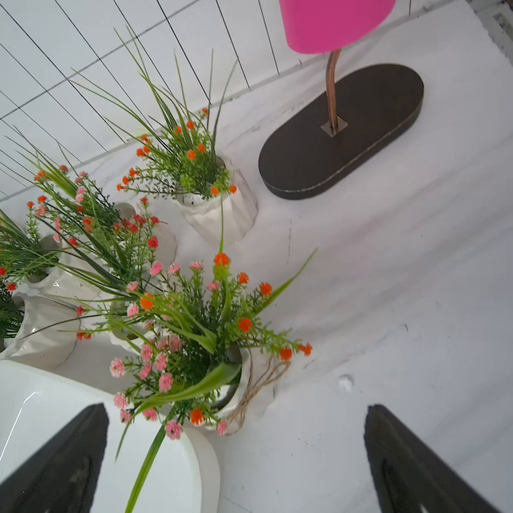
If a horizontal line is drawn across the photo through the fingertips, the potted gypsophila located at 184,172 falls above it.
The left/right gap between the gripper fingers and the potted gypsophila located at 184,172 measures 5 centimetres to the left.
